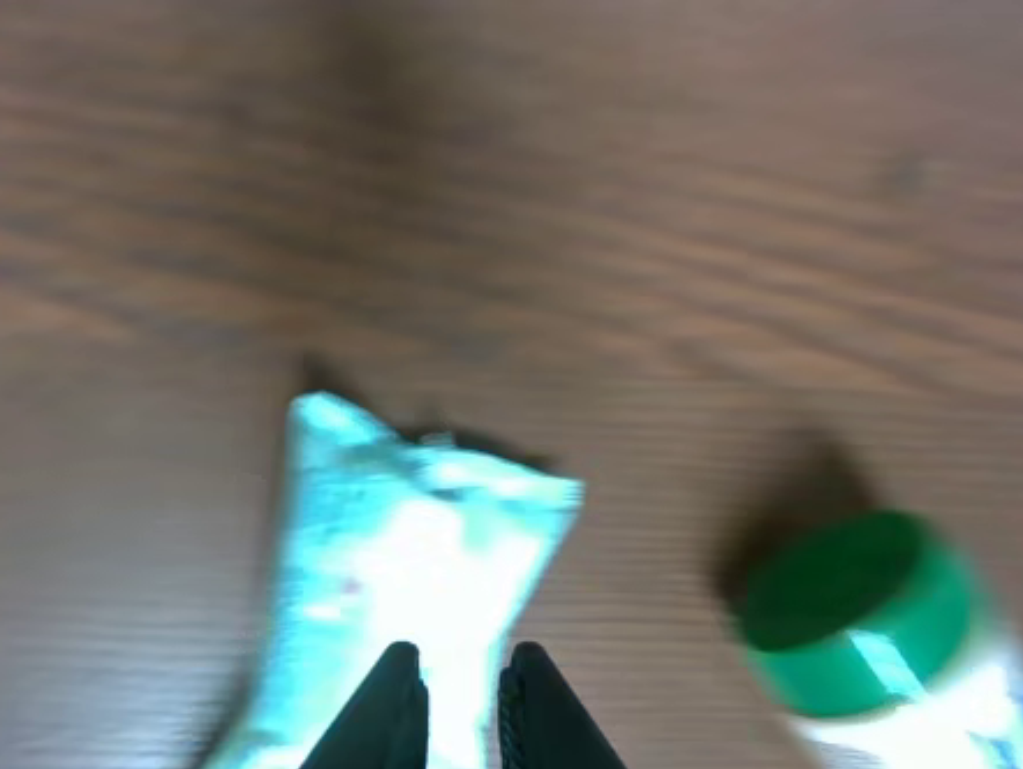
Q1. Looking at the green ribbed lid, how wide is it?
A1. About 0.065 m, judging by the image.

Q2. How far is the green ribbed lid from where the picture was taken?
A2. Looks like 0.205 m.

